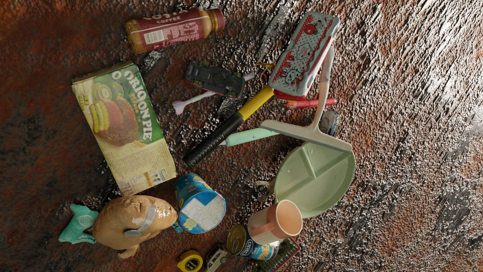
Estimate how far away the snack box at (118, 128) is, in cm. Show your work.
Opposite edges: (101, 69), (148, 188)
True span ≈ 24.1 cm
Apparent span = √((148 - 101)² + (188 - 69)²) = 128 px
Focal length ≈ 350 px
Distance = focal length · true span / apparent span = 350 · 24.1 / 128 = 65.9 cm
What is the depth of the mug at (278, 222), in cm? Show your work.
Opposite edges: (248, 231), (300, 213)
True span ≈ 12.8 cm
Apparent span = √((300 - 248)² + (231 - 213)²) = 55 px
Distance = focal length · true span / apparent span = 350 · 12.8 / 55 = 81.5 cm
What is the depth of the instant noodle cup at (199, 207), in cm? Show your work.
Opposite edges: (195, 174), (195, 233)
True span ≈ 12.7 cm
Apparent span = 233 - 174 = 59 px
Distance = focal length · true span / apparent span = 350 · 12.7 / 59 = 75.3 cm
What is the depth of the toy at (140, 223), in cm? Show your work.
Opposite edges: (101, 244), (160, 198)
True span ≈ 14.8 cm
Apparent span = √((160 - 101)² + (244 - 198)²) = 75 px
Distance = focal length · true span / apparent span = 350 · 14.8 / 75 = 69.1 cm
